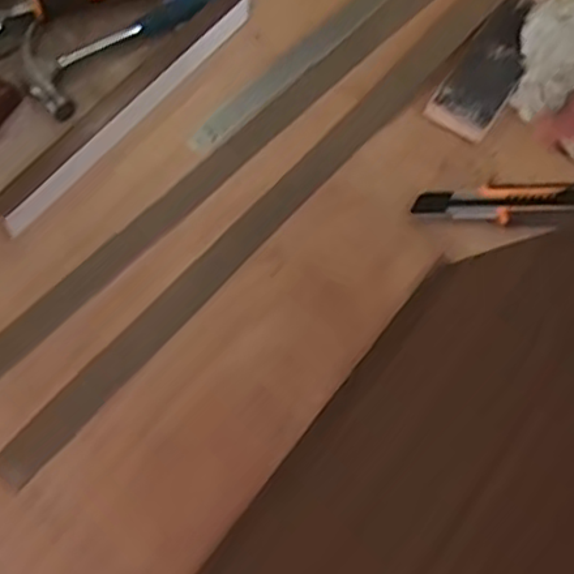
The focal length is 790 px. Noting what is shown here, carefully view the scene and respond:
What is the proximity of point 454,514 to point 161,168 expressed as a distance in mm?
379

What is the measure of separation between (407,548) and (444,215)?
0.962ft

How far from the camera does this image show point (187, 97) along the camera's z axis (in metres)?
0.710

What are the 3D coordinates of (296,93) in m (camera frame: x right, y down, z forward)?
(0.009, -0.188, 0.767)

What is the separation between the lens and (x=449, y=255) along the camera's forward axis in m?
0.659

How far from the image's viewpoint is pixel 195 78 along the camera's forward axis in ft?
2.361

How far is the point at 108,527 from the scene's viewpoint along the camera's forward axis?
0.559m

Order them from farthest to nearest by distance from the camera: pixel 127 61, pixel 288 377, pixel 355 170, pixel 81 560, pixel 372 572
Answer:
pixel 127 61 → pixel 355 170 → pixel 288 377 → pixel 81 560 → pixel 372 572

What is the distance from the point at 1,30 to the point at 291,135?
0.296 m

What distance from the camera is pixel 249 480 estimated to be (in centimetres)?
58.7

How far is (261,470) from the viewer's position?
590 mm

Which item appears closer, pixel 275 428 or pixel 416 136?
pixel 275 428

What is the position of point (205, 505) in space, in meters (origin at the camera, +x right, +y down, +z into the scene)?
(-0.059, 0.159, 0.578)

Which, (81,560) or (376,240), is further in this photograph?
(376,240)

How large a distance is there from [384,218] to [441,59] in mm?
216

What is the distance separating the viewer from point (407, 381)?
51.1cm

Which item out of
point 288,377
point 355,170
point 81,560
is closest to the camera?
point 81,560

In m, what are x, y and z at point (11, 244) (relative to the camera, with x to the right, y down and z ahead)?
(-0.223, -0.034, 0.635)

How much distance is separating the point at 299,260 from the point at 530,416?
0.233 metres

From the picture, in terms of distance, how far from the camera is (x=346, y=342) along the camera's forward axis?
618 millimetres

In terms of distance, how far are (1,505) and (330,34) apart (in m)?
0.538

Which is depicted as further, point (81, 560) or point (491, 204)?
point (491, 204)

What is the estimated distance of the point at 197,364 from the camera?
0.600m
